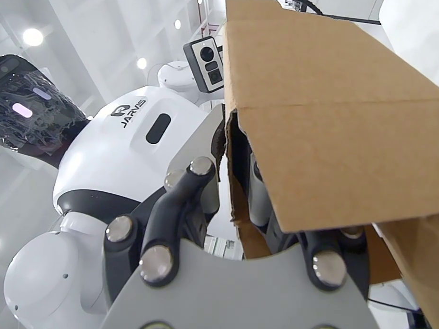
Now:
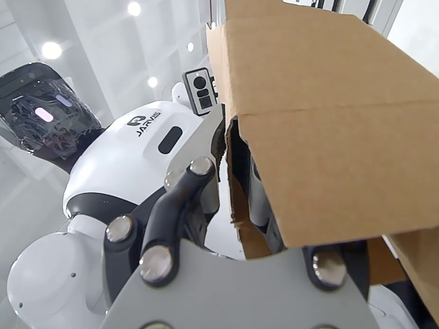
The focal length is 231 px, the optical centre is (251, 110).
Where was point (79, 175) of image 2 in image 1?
[66, 171]
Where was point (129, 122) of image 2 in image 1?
[112, 113]
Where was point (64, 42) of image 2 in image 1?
[45, 27]
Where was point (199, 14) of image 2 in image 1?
out of view
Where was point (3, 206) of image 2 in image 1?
[5, 198]
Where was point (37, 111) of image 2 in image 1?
[15, 107]
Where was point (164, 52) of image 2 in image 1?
[150, 31]
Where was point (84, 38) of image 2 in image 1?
[65, 22]
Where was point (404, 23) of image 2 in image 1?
out of view
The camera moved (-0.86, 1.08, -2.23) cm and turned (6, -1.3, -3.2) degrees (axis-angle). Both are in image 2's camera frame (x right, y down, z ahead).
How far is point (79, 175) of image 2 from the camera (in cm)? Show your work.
In image 1: (66, 171)
Lens distortion: too large to triangulate
Estimated depth ~ 40.3 cm
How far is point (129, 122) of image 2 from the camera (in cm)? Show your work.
In image 1: (112, 113)
Lens distortion: small
With the camera's turn undone = (112, 113) rotated by (-6, 1.3, 3.2) degrees = (118, 130)
Disparity in x = 118 - 129 = -11 px
Pixels from centre = 118 - 251 = -133 px
Depth = (focal length * move right - pixels from centre * move ahead) / disparity = (231 * (-0.86) - (-133) * (-2.23)) / (-11) = (-198.66 - 296.59) / (-11) = -495.25 / (-11) = 45.0 cm
